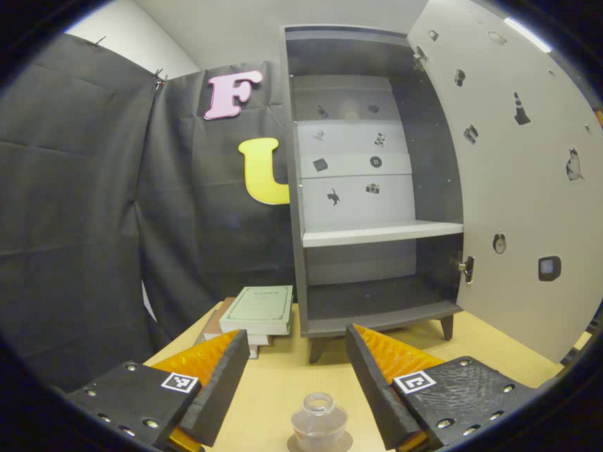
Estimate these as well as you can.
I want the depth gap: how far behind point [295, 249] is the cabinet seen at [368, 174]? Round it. Along the depth axis, the cabinet seen at [368, 174] lies beyond point [295, 249] by 26 cm.
